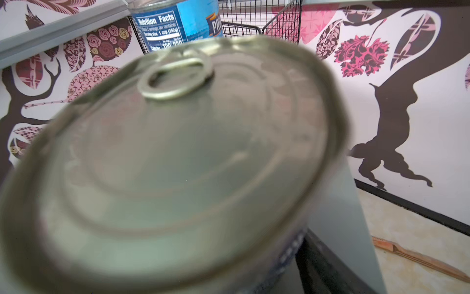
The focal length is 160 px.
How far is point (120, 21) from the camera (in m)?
0.410
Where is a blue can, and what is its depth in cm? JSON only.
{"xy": [172, 22], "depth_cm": 13.9}
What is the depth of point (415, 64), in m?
0.288
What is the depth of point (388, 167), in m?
0.425
